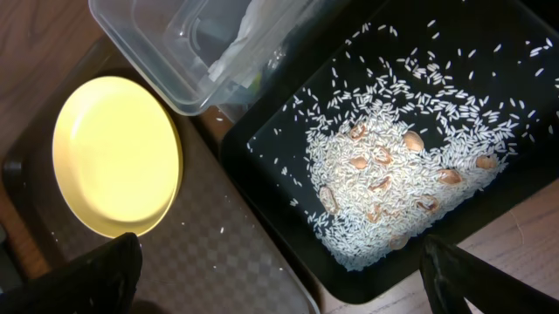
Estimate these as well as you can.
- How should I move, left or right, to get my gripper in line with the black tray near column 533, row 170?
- Right
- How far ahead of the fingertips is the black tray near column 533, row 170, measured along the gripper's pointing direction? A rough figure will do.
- 12cm
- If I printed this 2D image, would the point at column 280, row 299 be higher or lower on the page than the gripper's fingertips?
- Lower
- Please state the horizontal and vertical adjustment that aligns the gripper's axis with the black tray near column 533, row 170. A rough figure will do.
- 19cm to the right and 3cm down
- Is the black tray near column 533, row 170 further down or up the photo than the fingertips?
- Up
